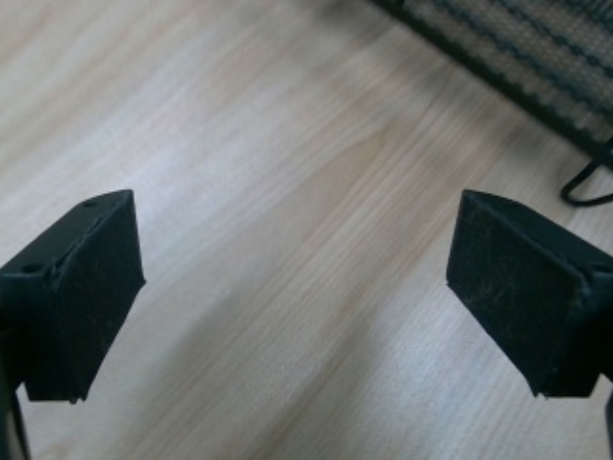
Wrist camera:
what's the real distance pixel (209, 35) to pixel (209, 50)
Answer: around 1.0 cm
Would you say pixel (156, 322) sits under 8 cm away from the camera? Write 1 for yes and 0 for no.
Answer: 0
depth from camera for pixel (209, 35)
Answer: around 17.9 cm
How far into the scene is pixel (368, 204), counting from the camera?
Answer: around 15.4 cm
Camera distance of pixel (338, 64)?
Answer: around 18.2 cm
